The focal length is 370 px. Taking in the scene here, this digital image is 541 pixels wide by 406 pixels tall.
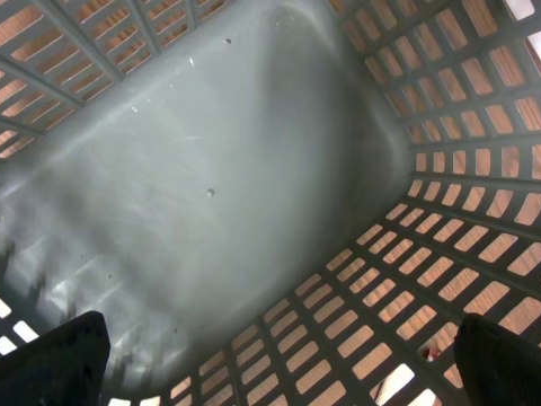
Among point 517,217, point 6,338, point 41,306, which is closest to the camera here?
point 517,217

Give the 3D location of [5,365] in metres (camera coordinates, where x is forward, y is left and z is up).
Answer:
(0.066, 0.048, -0.029)

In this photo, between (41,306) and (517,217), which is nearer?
(517,217)

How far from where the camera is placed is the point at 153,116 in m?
0.29

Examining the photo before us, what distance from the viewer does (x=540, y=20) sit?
0.547 ft

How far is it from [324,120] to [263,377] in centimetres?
20.7

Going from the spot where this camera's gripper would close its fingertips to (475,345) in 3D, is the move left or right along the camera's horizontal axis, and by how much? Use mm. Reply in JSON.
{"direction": "right", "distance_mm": 48}

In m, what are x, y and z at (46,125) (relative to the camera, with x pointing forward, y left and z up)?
(0.278, 0.169, 0.058)

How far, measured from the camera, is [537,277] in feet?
0.59

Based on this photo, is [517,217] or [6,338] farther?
[6,338]

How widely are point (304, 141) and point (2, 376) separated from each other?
273 mm

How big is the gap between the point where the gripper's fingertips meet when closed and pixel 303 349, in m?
0.17

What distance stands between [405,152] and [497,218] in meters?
0.12

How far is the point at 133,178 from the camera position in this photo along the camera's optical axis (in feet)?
0.96

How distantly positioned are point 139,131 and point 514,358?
0.28 metres

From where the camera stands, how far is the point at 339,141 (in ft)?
1.04

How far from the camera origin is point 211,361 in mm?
305

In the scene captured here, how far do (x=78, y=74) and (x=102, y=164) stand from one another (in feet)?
0.25

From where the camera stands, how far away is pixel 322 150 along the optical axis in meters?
0.32

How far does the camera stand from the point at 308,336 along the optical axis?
0.26 m

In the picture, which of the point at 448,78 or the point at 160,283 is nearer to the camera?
the point at 448,78

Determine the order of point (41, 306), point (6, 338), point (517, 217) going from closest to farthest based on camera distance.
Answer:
point (517, 217), point (6, 338), point (41, 306)

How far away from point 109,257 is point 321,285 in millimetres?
174

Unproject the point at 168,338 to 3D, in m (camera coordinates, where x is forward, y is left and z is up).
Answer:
(0.310, 0.086, -0.115)

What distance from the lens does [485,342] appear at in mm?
82

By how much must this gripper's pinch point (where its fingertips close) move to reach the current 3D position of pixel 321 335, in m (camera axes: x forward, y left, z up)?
(0.146, -0.033, -0.054)

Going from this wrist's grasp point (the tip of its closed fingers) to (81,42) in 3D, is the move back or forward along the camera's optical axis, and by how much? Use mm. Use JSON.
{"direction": "forward", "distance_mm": 105}
